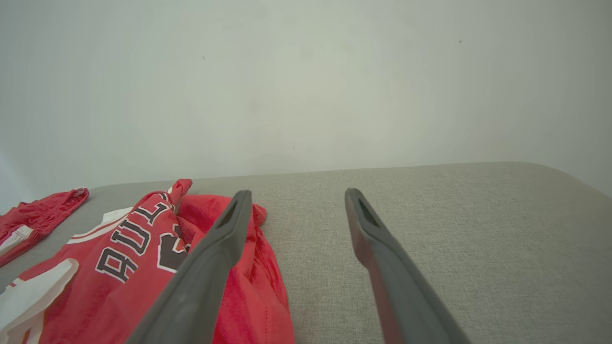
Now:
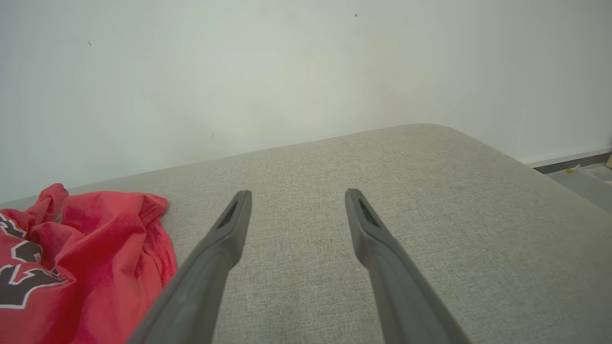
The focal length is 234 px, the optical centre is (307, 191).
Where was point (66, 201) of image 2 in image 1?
[184, 199]
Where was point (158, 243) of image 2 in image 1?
[262, 252]
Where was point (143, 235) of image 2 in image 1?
[254, 243]
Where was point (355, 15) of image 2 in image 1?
[461, 43]
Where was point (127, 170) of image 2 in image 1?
[215, 170]
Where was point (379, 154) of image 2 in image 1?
[484, 194]
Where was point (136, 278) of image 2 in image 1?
[255, 288]
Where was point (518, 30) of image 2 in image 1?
out of view
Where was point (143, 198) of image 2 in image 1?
[252, 207]
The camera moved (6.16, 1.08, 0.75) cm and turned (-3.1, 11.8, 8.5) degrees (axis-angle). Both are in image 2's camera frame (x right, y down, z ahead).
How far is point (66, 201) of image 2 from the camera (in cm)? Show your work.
Same point in image 1: (184, 199)
Lens distortion: too large to triangulate
Estimated depth ≈ 25.7 cm
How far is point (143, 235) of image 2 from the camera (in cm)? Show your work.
Same point in image 1: (254, 243)
Lens distortion: small
Without the rotation = (254, 243) rotated by (3.1, -11.8, -8.5) degrees = (209, 244)
Shift in x = 209 − 143 = 66 px
Pixels from centre = 209 − 307 = -98 px
Depth = (focal length × move right − pixels from centre × move ahead) ÷ shift = (234 × 6.16 − (-98) × 0.75) ÷ 66 = (1441.44 − (-73.5)) ÷ 66 = 1514.94 ÷ 66 = 23.0 cm
